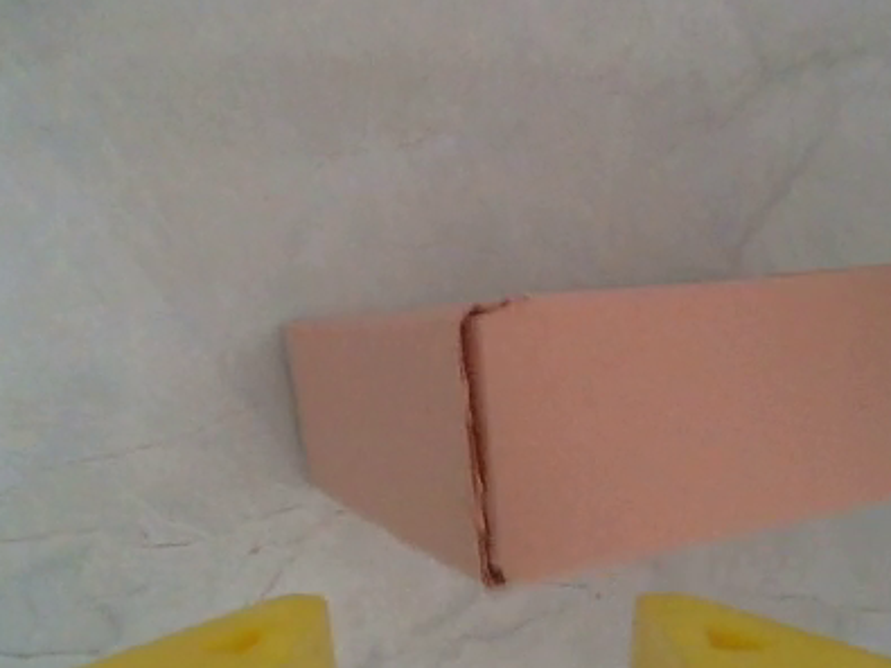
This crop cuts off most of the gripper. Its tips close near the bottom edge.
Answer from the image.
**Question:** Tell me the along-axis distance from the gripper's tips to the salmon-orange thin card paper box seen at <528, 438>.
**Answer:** 3.3 cm

